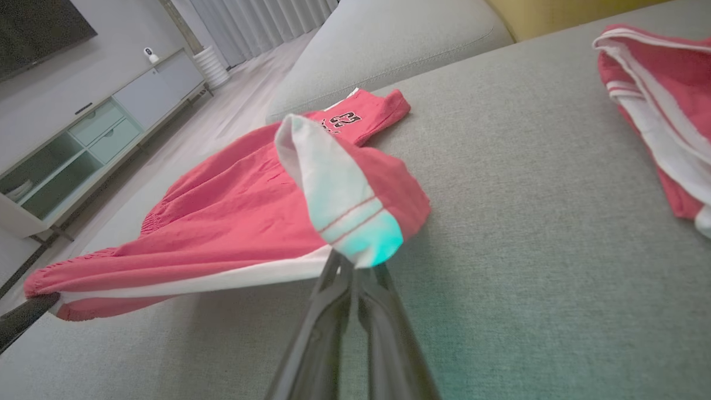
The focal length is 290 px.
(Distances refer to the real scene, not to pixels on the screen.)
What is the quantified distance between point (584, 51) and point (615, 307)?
268 millimetres

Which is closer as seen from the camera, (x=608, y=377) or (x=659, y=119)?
(x=608, y=377)

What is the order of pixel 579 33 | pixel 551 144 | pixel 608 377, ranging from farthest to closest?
pixel 579 33 > pixel 551 144 > pixel 608 377

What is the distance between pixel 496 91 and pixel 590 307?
0.22 metres

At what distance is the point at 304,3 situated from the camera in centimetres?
339.7

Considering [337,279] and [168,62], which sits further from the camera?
[168,62]

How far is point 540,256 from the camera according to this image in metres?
0.16

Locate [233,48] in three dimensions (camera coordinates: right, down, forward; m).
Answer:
(-1.575, -1.952, 3.817)

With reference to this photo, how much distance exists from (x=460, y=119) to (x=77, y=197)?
236.8cm

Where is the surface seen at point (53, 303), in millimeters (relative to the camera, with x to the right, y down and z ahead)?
(-208, 71, 181)

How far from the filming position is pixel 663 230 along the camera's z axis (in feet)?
0.47

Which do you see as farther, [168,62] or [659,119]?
[168,62]

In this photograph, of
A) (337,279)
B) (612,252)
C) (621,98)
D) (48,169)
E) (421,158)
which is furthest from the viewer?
(48,169)

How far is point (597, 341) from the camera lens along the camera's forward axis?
0.409 ft

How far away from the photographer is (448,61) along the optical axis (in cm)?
55.2

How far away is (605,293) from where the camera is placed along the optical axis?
13.5 centimetres

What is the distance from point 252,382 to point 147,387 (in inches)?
4.28

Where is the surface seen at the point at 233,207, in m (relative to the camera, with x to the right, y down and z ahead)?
(-0.108, 0.006, 0.255)

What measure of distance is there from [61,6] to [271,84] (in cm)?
163.1

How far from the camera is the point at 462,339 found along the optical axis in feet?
0.48

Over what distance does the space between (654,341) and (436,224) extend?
0.12 metres

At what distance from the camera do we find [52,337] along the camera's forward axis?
318mm

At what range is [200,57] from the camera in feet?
10.02
